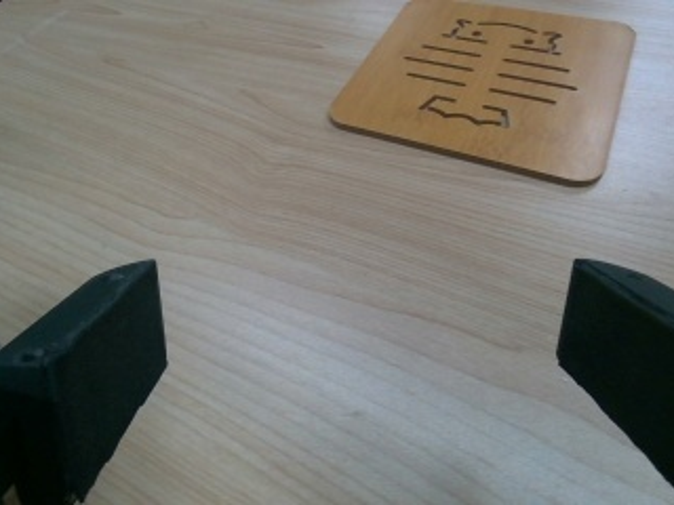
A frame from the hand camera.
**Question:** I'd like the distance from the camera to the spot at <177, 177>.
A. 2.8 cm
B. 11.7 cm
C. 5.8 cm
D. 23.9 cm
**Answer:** D

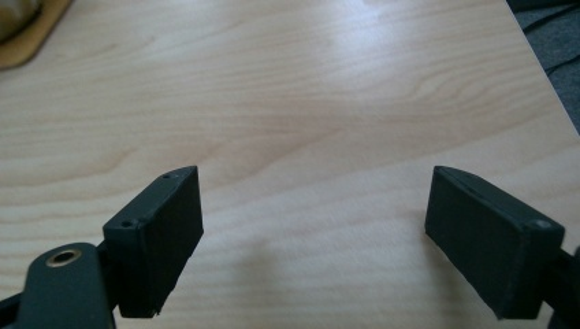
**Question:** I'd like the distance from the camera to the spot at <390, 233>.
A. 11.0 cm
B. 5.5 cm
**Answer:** A

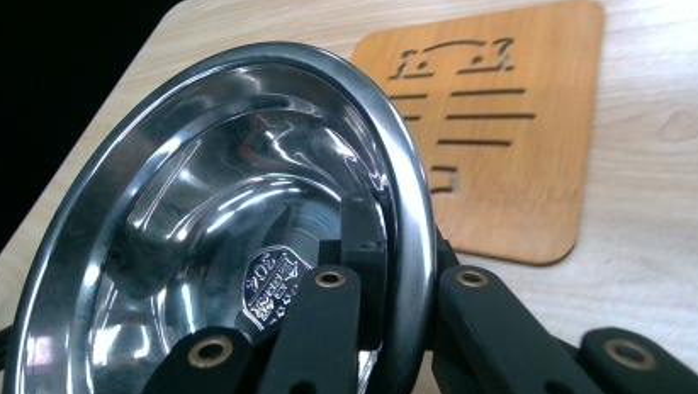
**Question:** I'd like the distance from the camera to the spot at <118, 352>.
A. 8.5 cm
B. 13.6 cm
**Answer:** B

